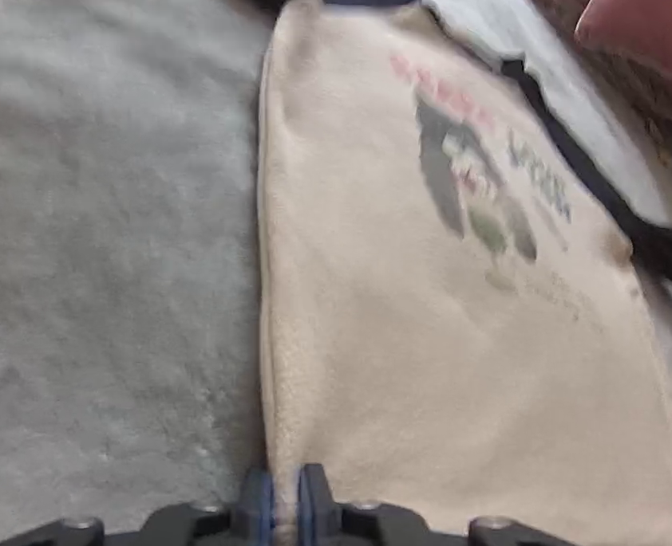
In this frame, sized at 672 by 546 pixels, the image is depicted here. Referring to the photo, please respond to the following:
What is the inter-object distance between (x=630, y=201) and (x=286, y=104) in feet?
1.692

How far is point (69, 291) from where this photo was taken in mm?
155

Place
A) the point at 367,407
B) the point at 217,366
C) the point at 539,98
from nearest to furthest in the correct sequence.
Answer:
the point at 217,366, the point at 367,407, the point at 539,98

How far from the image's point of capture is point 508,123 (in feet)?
1.521

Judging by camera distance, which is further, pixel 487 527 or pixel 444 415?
pixel 444 415

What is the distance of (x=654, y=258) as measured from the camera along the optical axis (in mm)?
530

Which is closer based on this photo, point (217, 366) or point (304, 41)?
point (217, 366)

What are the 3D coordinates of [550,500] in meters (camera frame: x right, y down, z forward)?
(0.096, 0.097, 0.236)

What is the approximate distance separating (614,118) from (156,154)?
2.651ft

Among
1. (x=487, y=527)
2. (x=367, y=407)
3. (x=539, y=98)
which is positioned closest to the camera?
(x=487, y=527)

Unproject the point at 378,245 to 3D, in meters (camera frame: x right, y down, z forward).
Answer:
(0.018, -0.012, 0.255)

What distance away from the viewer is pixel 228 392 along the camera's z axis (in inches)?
6.83

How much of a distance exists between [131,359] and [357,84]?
0.221 meters

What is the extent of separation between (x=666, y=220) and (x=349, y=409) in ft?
2.280

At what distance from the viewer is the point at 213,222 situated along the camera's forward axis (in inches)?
8.02

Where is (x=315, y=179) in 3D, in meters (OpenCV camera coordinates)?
(-0.008, -0.039, 0.249)

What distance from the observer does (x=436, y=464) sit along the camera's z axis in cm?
20.3

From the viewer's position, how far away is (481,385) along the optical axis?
0.828 ft

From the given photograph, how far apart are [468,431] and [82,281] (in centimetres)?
15.6

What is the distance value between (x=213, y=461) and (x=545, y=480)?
0.159m

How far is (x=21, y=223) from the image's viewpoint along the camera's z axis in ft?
0.507

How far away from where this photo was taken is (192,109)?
227mm

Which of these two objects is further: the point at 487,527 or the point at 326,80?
the point at 326,80
